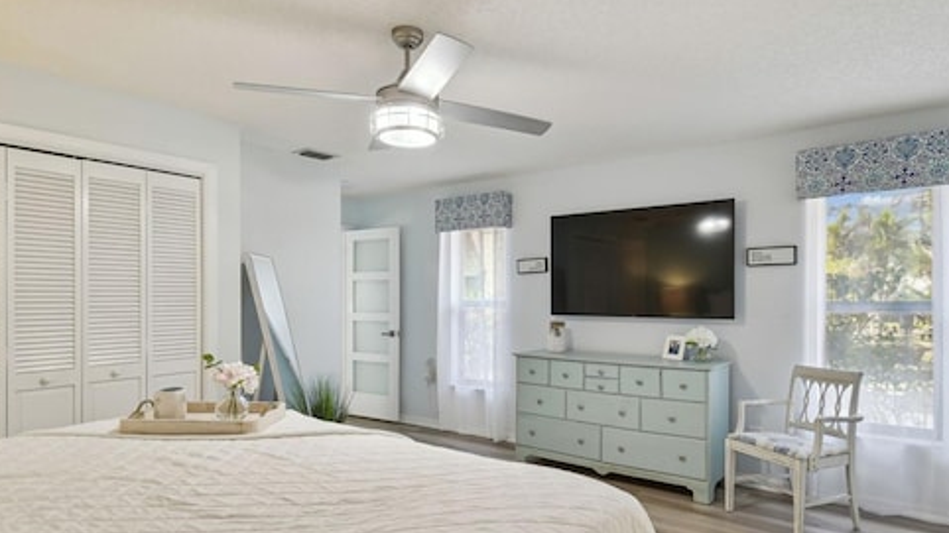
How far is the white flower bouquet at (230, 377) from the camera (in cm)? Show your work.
Edge pixels: (201, 365), (259, 380)
Real span ≈ 24.1 cm
Span in pixels = √((259 − 201)² + (380 − 365)²) = 60 px
Focal length ≈ 600 px
Distance from the camera = focal length × real span ÷ span in pixels = 600 × 24.1 ÷ 60 = 241.0 cm
